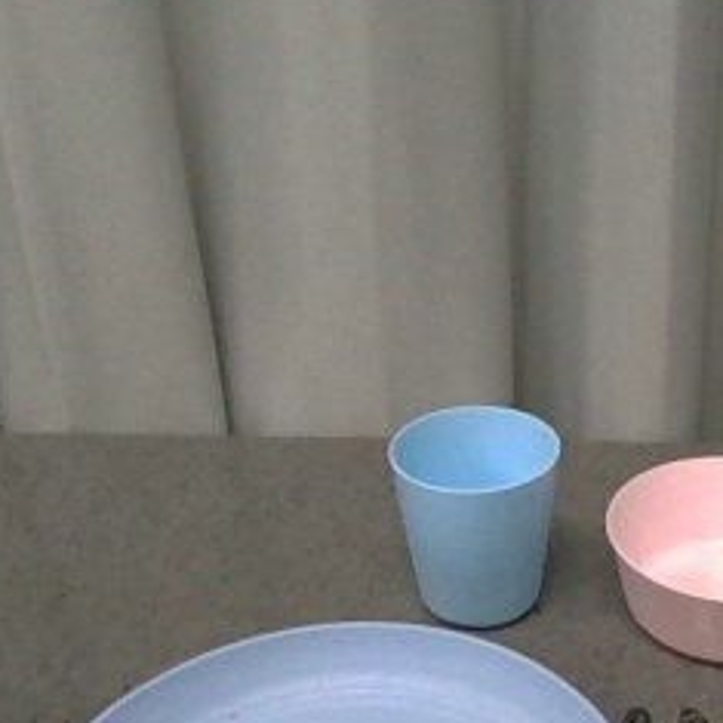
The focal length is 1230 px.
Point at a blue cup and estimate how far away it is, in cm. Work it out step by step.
Position in the image: (472, 466)
Edge pixels: (404, 516), (552, 516)
Apparent size = 552 - 404 = 148 px
True size: about 6.6 cm
Distance from the camera = focal length * true size / apparent size = 1230 * 6.6 / 148 = 54.9 cm
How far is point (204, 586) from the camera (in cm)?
60.4
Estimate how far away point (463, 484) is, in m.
0.590
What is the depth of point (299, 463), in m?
0.706
